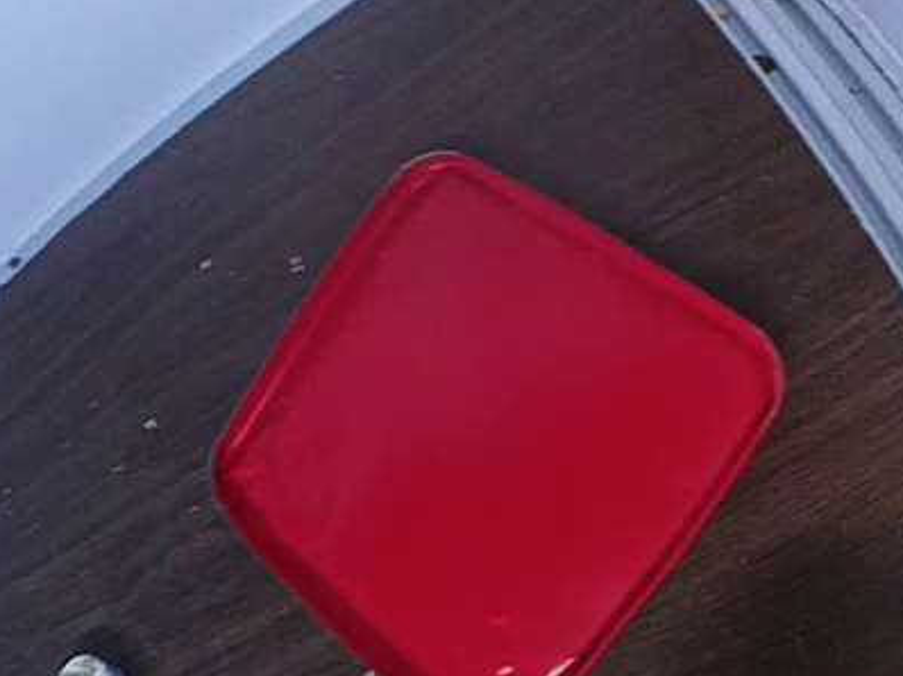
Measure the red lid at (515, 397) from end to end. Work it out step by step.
Actual size: about 19.0 cm
Endpoints: (346, 642), (622, 243)
Size in pixels = sqrt((622 - 346)^2 + (642 - 243)^2) = 485 px
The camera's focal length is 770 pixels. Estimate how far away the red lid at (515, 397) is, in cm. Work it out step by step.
Distance from the camera = focal length * actual size / size in pixels = 770 * 19.0 / 485 = 30.2 cm
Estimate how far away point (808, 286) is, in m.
0.256
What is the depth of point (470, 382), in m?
0.303
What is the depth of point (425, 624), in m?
0.289
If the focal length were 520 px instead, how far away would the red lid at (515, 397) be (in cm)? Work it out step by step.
Distance from the camera = focal length * actual size / size in pixels = 520 * 19.0 / 485 = 20.4 cm
